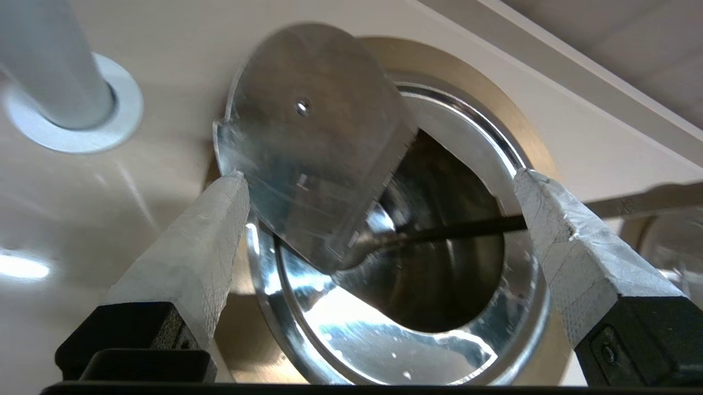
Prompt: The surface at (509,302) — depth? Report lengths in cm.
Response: 26.9 cm

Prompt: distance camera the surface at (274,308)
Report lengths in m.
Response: 0.199 m

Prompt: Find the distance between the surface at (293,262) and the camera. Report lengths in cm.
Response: 21.3 cm

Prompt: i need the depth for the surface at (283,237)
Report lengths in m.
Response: 0.203 m

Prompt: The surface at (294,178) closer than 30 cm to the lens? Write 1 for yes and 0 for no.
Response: 1

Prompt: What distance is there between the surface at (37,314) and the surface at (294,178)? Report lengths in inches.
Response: 5.4 in

